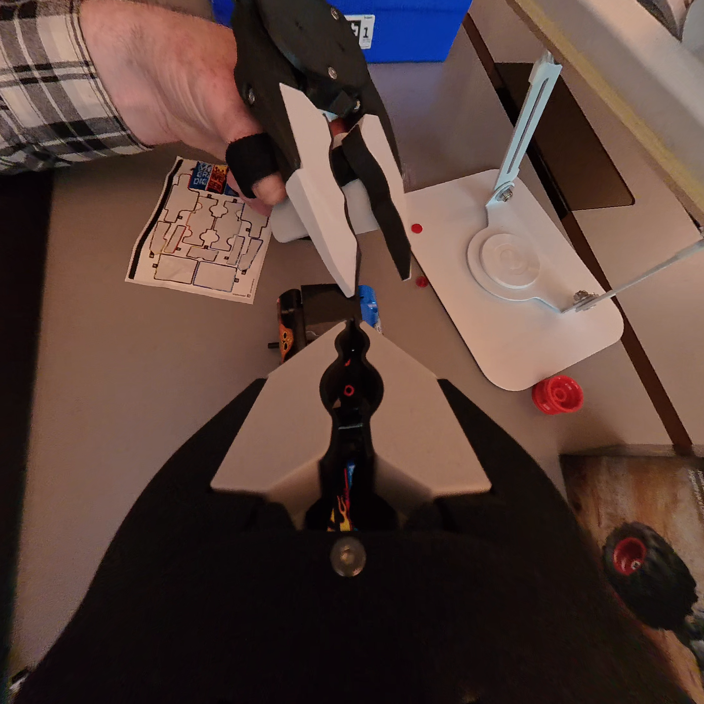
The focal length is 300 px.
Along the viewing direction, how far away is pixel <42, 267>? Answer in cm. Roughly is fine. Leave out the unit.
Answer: 24
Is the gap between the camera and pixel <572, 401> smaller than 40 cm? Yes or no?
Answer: yes
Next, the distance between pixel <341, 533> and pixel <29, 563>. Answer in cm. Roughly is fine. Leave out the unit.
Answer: 26
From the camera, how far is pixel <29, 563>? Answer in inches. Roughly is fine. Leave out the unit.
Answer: 7
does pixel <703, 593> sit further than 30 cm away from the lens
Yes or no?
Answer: no
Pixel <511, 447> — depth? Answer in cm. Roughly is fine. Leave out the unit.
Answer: 7
